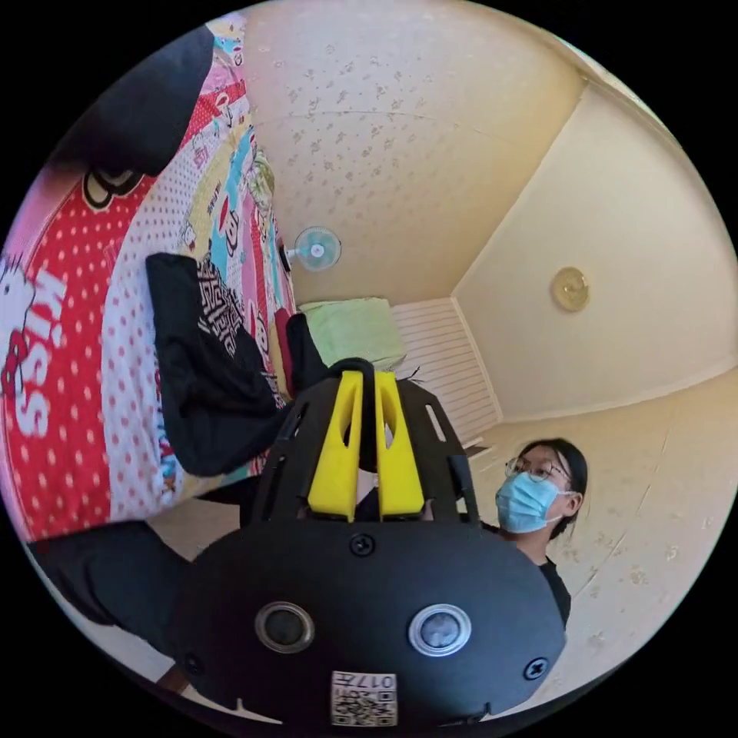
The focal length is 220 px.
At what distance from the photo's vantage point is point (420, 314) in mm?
3764

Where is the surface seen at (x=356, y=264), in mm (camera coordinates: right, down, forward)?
(-197, -1423, 2533)

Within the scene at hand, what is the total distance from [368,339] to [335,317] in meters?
0.57

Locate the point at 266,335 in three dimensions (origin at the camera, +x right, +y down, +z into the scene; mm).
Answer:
(-444, -176, 843)

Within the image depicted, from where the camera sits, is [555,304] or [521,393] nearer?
[555,304]

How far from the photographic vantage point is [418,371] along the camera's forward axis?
3.51 m

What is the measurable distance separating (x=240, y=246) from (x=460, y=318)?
3919mm

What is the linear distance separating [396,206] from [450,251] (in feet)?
4.09

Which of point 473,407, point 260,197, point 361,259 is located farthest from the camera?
point 473,407

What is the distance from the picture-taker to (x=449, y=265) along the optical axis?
3.00m

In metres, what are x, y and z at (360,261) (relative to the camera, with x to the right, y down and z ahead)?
(-0.146, -1.441, 2.488)

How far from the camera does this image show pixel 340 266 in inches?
97.16

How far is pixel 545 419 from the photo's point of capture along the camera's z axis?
244.6 centimetres

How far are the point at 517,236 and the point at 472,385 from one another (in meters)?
2.48

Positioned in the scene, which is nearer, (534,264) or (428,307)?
(534,264)

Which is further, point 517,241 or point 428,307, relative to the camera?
point 428,307

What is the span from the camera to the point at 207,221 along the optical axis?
37.9 cm

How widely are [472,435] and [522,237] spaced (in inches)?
121.24

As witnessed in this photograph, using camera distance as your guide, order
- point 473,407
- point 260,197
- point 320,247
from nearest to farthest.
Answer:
point 260,197 < point 320,247 < point 473,407

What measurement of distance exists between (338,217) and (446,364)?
277.6 centimetres

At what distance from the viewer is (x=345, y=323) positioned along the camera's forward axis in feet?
9.97

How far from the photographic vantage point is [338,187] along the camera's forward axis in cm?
143.7

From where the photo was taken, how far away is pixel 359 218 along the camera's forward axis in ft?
6.06
